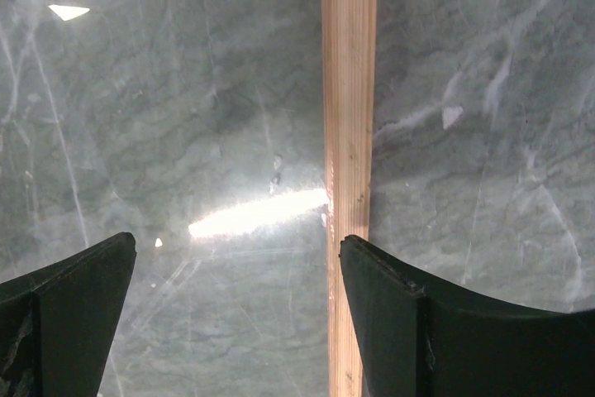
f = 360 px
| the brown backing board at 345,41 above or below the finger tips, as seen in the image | above |
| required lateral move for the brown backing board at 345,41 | right |
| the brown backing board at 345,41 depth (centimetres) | 13.7 |
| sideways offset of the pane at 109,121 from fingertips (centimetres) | 7.2 left |
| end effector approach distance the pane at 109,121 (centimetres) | 7.5 |
